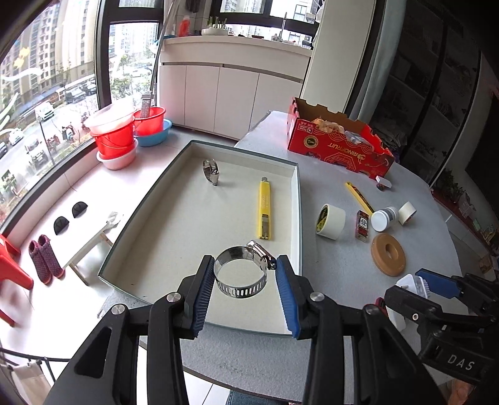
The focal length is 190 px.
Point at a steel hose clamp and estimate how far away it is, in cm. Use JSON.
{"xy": [253, 252], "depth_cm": 13.0}
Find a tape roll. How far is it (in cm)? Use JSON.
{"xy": [330, 224], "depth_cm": 24.9}
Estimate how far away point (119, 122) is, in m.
0.895
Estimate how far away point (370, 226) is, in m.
0.312
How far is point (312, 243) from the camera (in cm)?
26.7
